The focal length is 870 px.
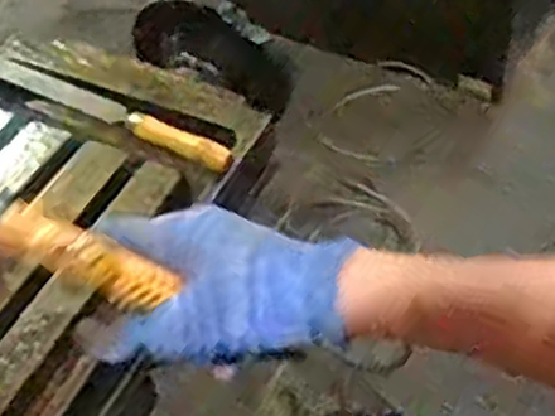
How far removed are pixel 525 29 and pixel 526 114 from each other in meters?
0.274

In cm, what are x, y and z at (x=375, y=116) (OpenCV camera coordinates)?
(20.6, -19.2, 180.9)

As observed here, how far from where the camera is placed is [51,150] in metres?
0.638

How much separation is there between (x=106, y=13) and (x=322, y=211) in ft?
3.524

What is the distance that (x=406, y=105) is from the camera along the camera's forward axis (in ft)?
5.880

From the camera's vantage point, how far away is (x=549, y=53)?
71.20 inches

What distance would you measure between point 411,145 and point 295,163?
0.878ft

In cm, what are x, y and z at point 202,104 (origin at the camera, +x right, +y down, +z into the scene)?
(-5.6, -7.9, 66.6)

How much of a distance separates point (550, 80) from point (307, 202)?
630mm

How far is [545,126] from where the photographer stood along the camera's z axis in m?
1.957

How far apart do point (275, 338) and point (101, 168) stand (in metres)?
0.270

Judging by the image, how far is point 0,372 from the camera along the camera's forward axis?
0.541 meters

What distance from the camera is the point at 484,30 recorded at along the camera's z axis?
1.736m

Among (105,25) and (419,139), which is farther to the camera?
(105,25)

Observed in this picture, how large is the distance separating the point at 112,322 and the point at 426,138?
1.466 metres

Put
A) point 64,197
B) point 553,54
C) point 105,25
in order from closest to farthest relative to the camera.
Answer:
point 64,197, point 553,54, point 105,25

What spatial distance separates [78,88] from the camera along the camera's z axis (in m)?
0.692

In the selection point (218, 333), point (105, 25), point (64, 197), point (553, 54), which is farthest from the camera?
point (105, 25)

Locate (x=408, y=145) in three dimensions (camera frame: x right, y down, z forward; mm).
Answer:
(277, -133, 1826)

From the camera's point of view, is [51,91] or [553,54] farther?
[553,54]

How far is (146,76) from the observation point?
689 mm

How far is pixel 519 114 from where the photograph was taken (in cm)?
191.9

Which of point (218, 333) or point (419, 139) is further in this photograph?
point (419, 139)
